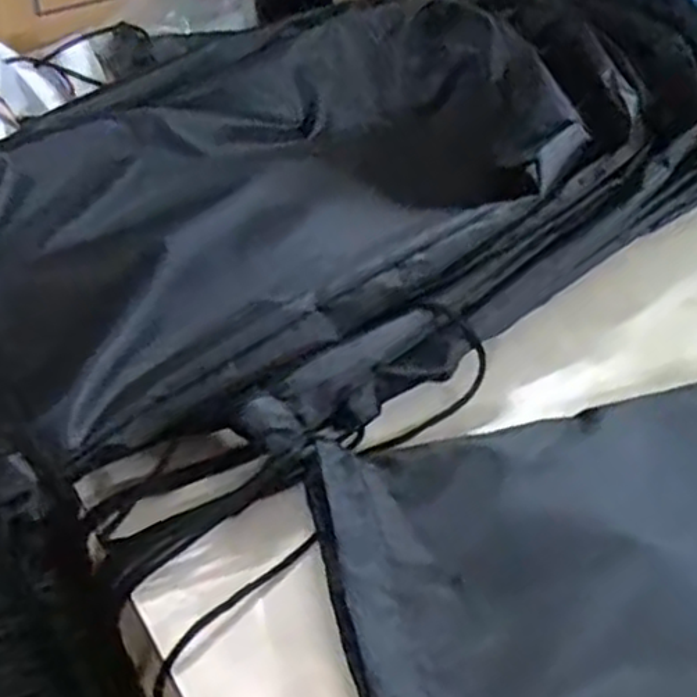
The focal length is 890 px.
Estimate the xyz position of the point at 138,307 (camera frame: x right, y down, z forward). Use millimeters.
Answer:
(-112, -22, 476)

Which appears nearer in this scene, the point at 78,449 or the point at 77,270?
the point at 78,449

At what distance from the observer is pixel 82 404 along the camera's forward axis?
1.412ft

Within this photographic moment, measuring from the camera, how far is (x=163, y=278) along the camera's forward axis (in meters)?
0.496

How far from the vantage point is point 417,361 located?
1.578 ft

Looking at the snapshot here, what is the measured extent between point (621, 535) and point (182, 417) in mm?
215

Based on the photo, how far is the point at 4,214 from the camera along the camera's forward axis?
539mm

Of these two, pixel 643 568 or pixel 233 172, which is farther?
pixel 233 172

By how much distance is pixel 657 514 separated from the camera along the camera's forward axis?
42.8 cm

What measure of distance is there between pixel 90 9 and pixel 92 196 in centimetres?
22.9

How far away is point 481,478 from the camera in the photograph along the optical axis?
43.9 cm

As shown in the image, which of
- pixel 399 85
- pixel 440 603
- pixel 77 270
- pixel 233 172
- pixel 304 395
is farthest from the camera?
pixel 399 85

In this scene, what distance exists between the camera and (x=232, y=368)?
443 millimetres

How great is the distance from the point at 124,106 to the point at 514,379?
31.0 cm

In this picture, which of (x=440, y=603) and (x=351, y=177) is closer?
(x=440, y=603)

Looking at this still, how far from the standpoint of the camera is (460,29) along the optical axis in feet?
2.036

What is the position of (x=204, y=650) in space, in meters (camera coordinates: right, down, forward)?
(-0.063, 0.132, 0.401)

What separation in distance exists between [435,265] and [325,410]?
4.04 inches

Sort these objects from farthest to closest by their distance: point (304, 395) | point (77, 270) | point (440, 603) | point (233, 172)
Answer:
point (233, 172), point (77, 270), point (304, 395), point (440, 603)

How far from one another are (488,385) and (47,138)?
307 millimetres

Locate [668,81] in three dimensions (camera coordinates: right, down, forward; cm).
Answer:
(22.0, -18.4, 60.4)

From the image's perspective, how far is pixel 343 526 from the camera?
0.422 metres
